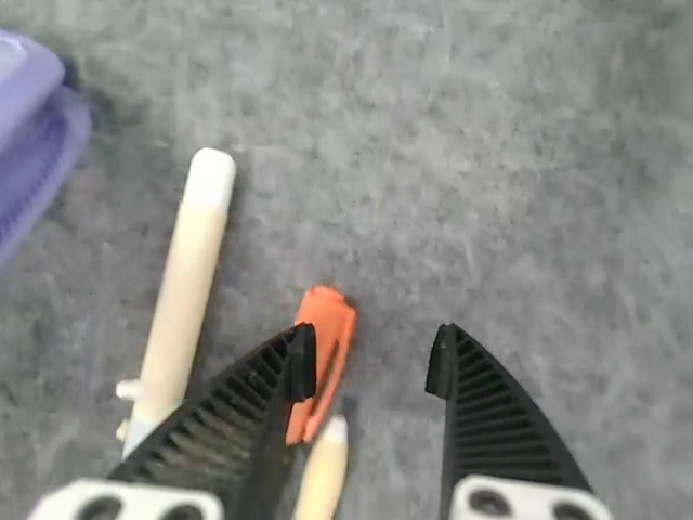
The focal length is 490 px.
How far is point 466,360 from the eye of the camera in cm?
11.2

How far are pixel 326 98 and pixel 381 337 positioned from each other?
69mm

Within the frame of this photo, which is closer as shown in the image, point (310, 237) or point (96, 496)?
point (96, 496)

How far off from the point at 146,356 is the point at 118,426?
2.4cm

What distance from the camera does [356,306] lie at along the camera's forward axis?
0.449 feet

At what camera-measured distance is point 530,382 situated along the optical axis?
0.445 ft

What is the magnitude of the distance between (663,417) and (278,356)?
107 millimetres

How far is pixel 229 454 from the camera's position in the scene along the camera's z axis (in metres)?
0.085

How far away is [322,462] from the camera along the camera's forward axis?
13.0 cm

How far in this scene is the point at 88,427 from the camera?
0.139 meters

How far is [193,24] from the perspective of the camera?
0.450 ft

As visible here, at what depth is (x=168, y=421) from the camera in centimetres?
9.1

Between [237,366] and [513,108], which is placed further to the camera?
[513,108]

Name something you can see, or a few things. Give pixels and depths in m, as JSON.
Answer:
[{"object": "orange marker", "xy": [319, 358], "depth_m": 0.130}]

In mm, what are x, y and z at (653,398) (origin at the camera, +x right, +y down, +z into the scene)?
(82, 38, 135)

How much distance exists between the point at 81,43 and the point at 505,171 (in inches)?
4.89

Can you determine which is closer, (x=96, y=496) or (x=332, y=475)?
(x=96, y=496)

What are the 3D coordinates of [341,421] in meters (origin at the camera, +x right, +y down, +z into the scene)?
(-0.004, 0.044, 0.133)
